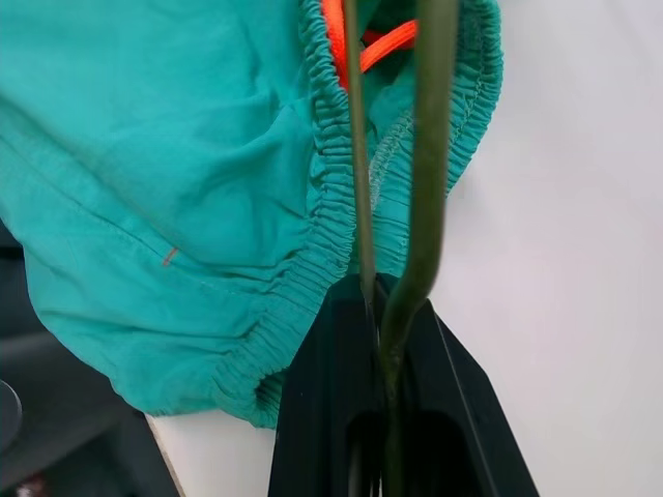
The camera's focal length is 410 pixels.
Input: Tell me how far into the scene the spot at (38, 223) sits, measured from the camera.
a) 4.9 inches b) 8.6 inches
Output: a)
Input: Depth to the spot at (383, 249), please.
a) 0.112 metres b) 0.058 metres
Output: a)
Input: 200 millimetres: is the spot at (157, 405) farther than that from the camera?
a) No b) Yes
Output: a)
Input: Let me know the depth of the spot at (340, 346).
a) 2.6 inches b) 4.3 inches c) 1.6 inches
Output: a)
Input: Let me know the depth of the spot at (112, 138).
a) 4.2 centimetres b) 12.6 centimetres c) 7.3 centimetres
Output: b)
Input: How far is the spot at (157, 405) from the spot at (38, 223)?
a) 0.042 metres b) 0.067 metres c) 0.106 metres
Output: b)
